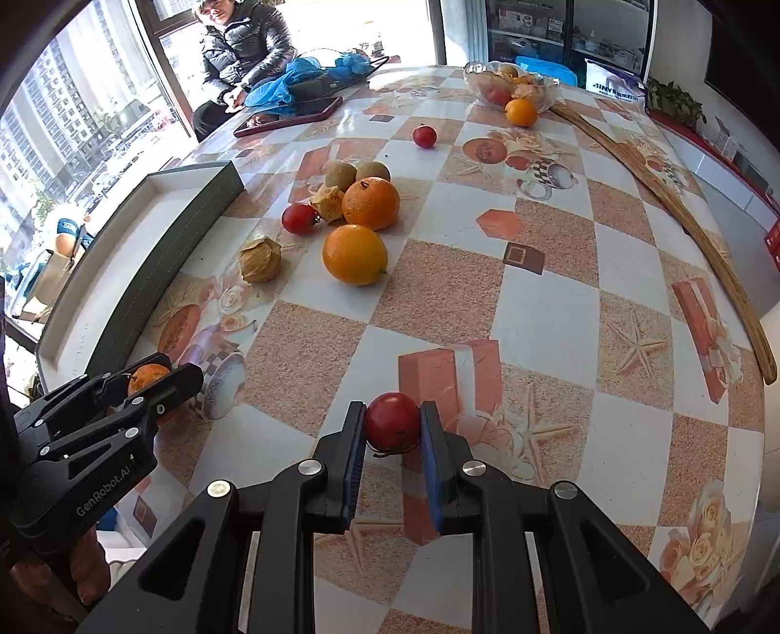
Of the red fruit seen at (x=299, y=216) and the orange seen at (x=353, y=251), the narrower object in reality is the red fruit.
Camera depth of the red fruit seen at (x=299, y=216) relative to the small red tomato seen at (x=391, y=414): farther.
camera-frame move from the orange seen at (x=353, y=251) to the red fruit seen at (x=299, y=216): 4.3 cm to the left, 3.7 cm up and 3.4 cm forward
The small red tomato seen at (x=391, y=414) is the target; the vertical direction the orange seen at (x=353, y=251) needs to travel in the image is down.
